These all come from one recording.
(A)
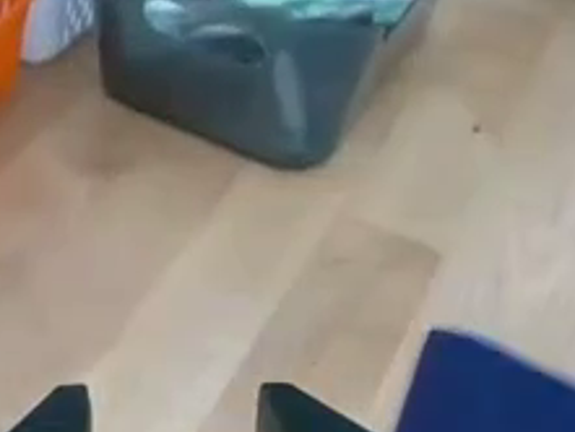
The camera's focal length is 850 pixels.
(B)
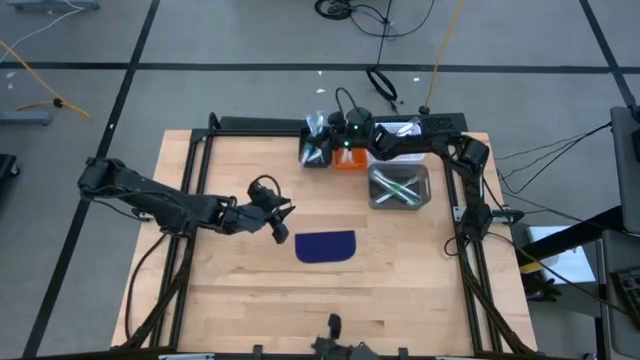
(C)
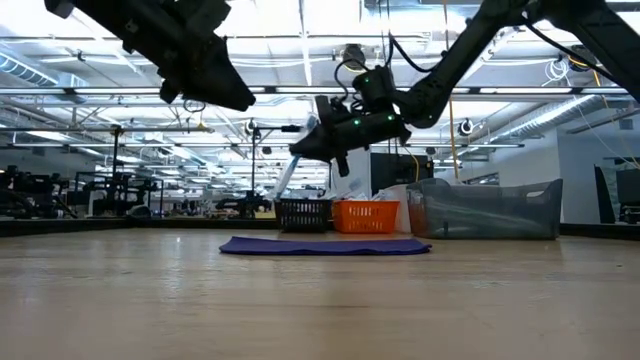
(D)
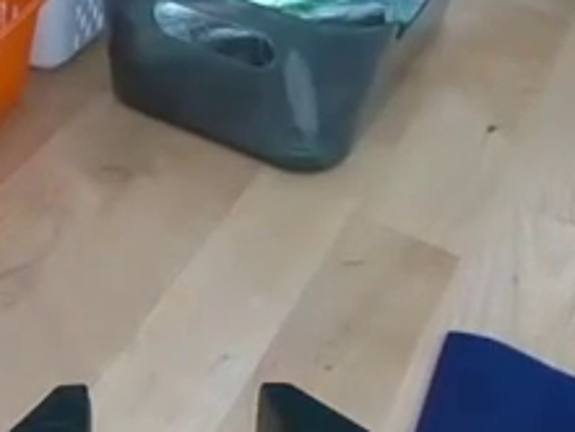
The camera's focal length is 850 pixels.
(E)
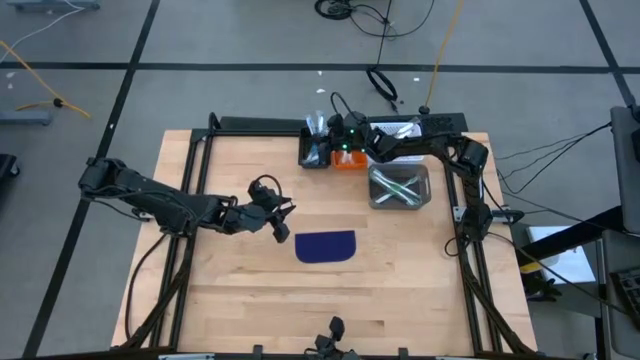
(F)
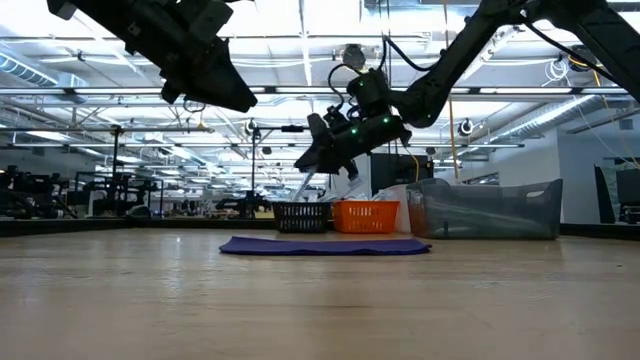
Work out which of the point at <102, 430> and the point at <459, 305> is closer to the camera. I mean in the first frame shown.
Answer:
the point at <102, 430>
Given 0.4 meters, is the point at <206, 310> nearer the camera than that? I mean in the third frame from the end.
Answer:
yes
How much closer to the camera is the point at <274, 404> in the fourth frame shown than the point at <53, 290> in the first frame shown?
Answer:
0.22 meters
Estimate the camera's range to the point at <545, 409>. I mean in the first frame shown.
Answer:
0.33 meters
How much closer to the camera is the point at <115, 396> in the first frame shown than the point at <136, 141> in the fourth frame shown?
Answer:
0.10 meters
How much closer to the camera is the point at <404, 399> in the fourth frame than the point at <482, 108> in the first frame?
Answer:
0.14 meters
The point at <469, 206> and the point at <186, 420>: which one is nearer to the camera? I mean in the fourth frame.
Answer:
the point at <186, 420>
